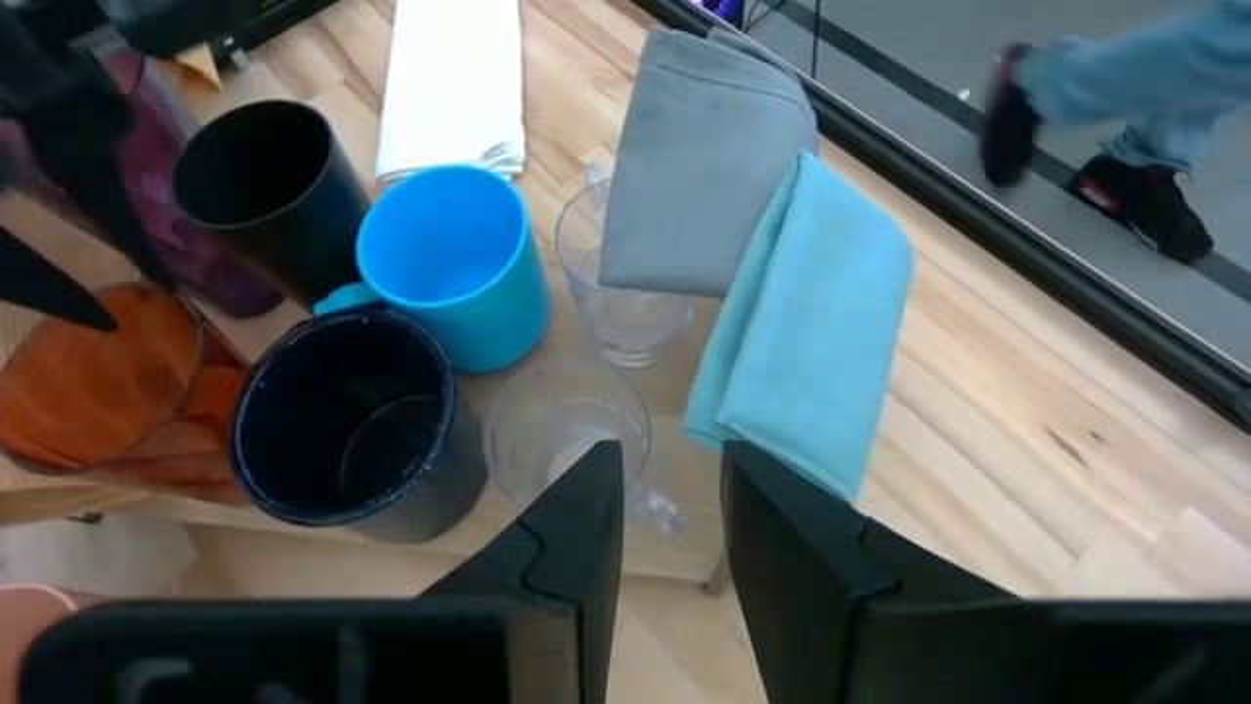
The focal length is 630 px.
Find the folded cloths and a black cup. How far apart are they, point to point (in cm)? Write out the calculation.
Folded cloths: at (802, 321), depth ≈ 22.6 cm
Black cup: at (264, 176), depth ≈ 32.5 cm
Offset in the image plane ≈ 26.2 cm
Depth offset = 32.5 − 22.6 = 9.9 cm
Distance = √(offset in the image plane² + depth offset²) = √(26.2² + 9.9²) = 28.0 cm
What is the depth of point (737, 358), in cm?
21.1
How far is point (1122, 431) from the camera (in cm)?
39.6
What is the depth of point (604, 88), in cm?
55.0
